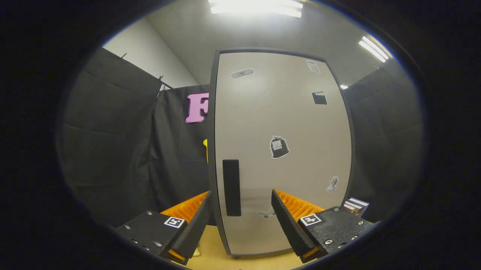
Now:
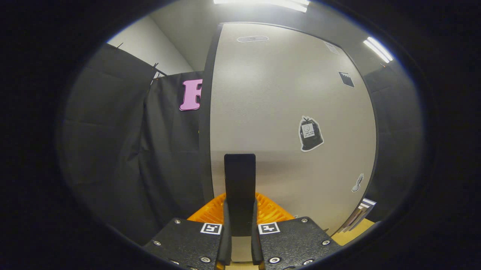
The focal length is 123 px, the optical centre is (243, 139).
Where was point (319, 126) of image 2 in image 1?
[286, 141]
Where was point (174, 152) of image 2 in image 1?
[181, 161]
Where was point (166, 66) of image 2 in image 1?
[170, 79]
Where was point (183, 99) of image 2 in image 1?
[188, 112]
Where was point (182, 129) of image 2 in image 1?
[188, 140]
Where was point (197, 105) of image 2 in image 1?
[202, 118]
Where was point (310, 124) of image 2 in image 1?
[278, 141]
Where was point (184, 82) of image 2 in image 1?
[188, 96]
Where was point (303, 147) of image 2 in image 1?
[274, 156]
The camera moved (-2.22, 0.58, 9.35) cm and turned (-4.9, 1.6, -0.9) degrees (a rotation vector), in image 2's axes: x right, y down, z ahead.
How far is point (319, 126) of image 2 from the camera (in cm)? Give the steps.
Match in image 1: (286, 141)
Lens distortion: too large to triangulate
Estimated depth ≈ 15.4 cm
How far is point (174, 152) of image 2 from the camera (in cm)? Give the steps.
Match in image 1: (181, 161)
Lens distortion: too large to triangulate
Estimated depth ≈ 74.2 cm
